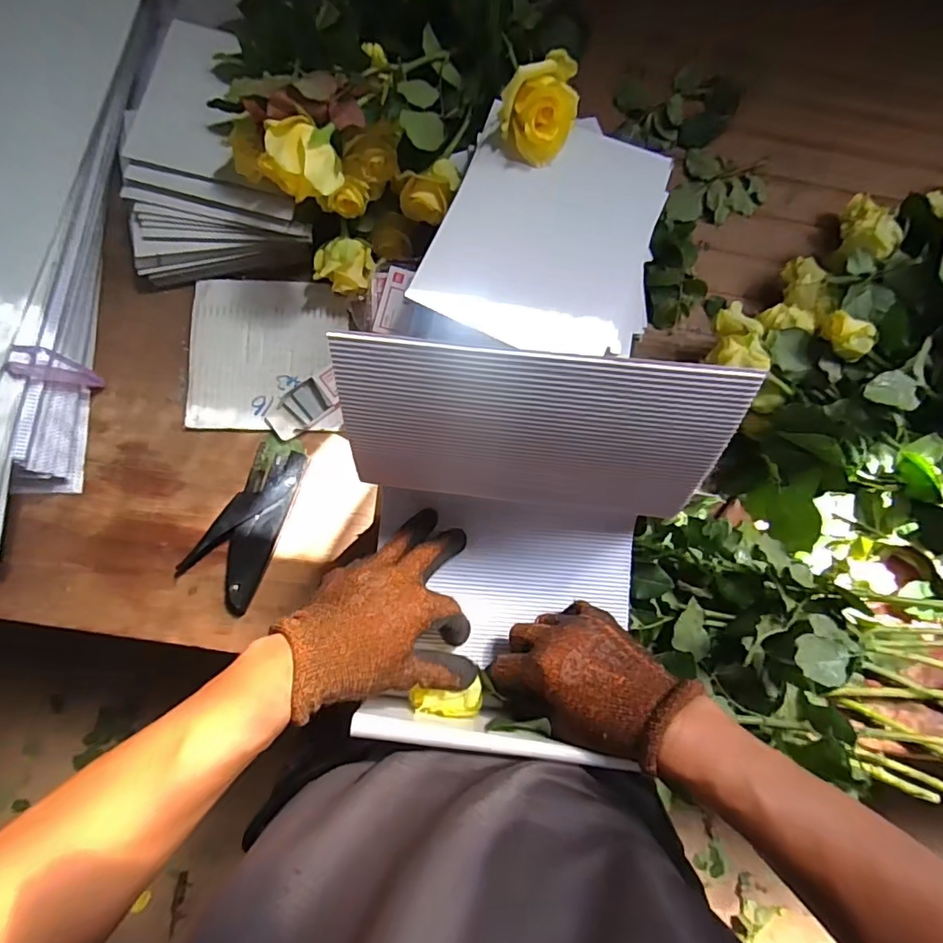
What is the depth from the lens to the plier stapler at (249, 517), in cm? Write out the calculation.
Opposite edges: (272, 437), (176, 578)
Actual size parallel to the image plane ≈ 16.4 cm
Size in the image = √((272 - 176)² + (578 - 437)²) = 171 px
Focal length ≈ 530 px
Distance = focal length × actual size / size in the image = 530 × 16.4 / 171 = 50.8 cm
